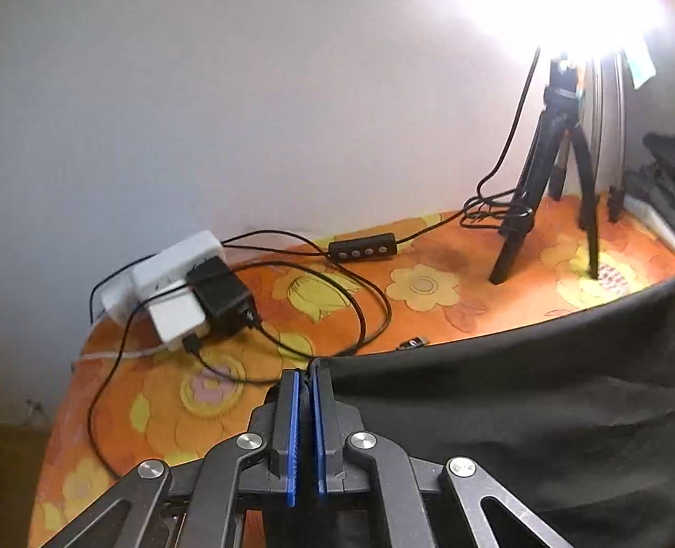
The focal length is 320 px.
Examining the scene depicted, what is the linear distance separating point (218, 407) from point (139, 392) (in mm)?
91

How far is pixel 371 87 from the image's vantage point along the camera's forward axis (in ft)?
0.922

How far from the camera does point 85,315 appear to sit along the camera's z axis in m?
0.353

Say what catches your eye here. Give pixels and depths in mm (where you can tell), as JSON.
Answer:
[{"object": "black pants", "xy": [544, 418]}, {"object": "boxy black adapter", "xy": [222, 293], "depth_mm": 259}, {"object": "inline switch", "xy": [363, 249], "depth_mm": 315}]

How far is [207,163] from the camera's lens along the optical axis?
29.2 centimetres

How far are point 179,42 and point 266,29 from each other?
0.266ft

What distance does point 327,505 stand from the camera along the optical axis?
63mm

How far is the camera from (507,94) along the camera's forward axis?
30.1cm

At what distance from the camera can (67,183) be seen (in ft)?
0.829

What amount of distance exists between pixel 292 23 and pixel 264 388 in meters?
0.320

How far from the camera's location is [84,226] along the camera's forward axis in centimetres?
28.7

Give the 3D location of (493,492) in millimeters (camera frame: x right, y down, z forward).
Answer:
(38, 50, 55)

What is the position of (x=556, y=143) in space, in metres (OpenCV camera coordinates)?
(0.179, -0.108, 0.197)

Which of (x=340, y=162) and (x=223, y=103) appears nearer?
(x=223, y=103)

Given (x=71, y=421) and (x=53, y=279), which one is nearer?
(x=71, y=421)

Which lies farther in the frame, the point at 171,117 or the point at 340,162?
the point at 340,162

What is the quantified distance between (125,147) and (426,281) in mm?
328

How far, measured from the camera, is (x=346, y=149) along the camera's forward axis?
12.45 inches
